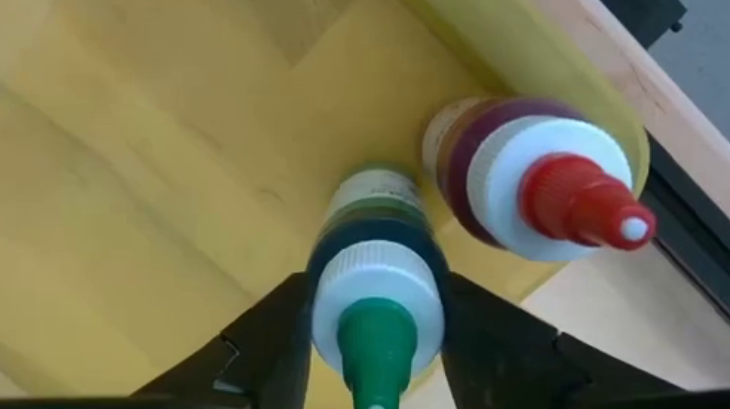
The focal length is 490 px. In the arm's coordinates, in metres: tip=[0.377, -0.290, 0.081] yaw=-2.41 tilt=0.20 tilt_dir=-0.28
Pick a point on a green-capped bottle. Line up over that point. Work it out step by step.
Green-capped bottle: at (377, 316)
Spot straight below the gripper: (382, 298)
Offset right in the picture ≈ -0.001 m
Offset up in the picture ≈ 0.003 m
Picture right, in the arm's axes = (cos(yaw), sin(yaw)) = (cos(-2.41), sin(-2.41)) = (-0.744, -0.668)
Picture up, in the arm's axes = (-sin(yaw), cos(yaw)) = (0.668, -0.744)
Move = offset right * picture right + offset up * picture up = -0.001 * (-0.744, -0.668) + 0.003 * (0.668, -0.744) = (0.003, -0.002) m
New position = tip + move = (0.377, -0.290) + (0.003, -0.002) = (0.380, -0.292) m
Length of the move = sqrt(0.003^2 + (-0.002)^2) = 0.004 m
Already lined up (within 0.02 m)? 0.004 < 0.02, so yes
